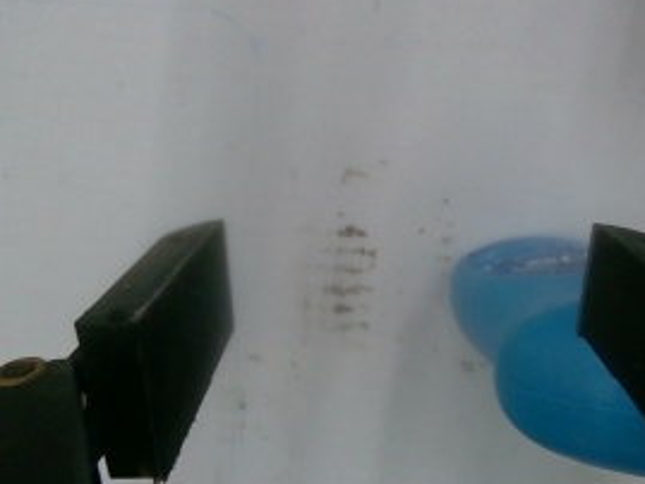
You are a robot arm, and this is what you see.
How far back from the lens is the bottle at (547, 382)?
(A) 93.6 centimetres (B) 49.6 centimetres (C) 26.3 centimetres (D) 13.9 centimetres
D
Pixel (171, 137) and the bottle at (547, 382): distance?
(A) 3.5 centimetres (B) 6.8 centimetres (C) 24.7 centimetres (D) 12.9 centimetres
C
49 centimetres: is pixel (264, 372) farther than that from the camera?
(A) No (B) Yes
A
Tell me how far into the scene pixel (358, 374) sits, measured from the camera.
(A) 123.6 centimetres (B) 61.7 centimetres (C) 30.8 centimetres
C
